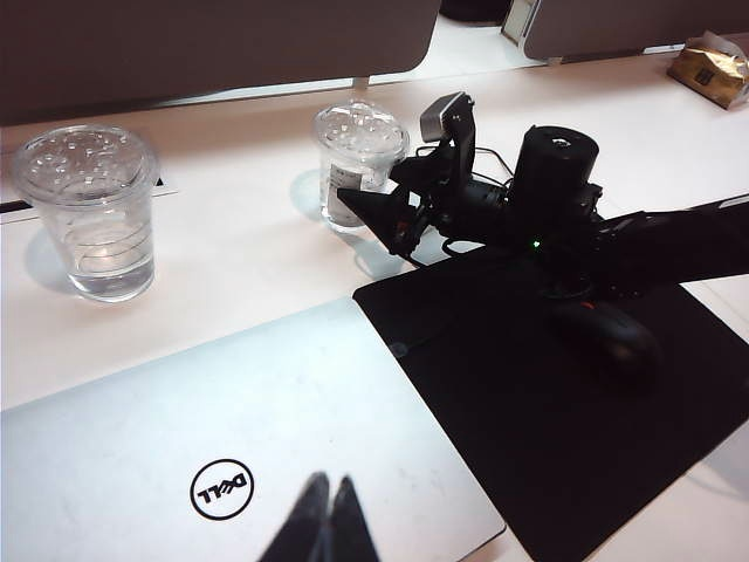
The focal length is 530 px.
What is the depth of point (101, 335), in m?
0.43
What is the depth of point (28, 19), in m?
0.50
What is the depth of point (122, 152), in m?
0.40
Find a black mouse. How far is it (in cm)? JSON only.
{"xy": [610, 340], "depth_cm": 50.0}
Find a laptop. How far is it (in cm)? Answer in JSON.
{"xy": [183, 456], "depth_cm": 36.3}
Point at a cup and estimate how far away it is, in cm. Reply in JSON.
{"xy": [87, 176], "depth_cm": 38.0}
